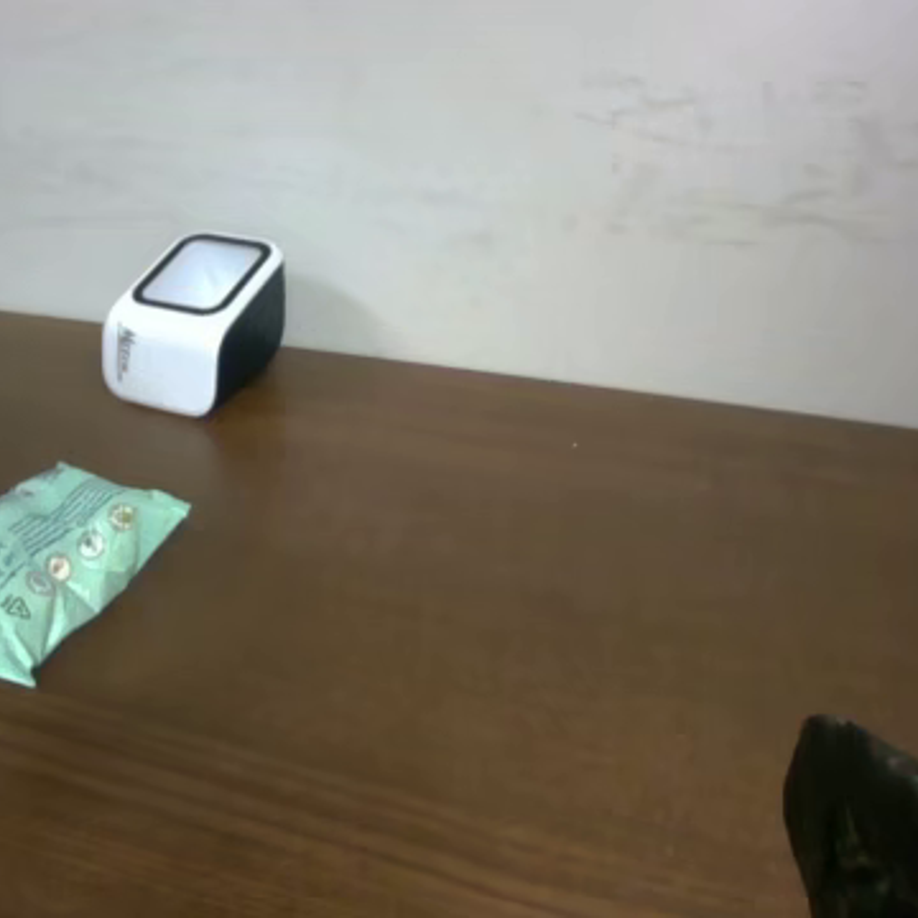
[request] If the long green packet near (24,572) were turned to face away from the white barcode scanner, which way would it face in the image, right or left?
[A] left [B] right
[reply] [A] left
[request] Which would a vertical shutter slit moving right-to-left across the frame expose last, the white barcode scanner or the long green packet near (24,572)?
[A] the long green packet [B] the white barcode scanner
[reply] [A] the long green packet
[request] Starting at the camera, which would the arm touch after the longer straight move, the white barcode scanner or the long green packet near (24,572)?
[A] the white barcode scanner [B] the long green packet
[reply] [A] the white barcode scanner
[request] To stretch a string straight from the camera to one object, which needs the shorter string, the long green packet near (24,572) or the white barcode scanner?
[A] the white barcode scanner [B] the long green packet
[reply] [B] the long green packet
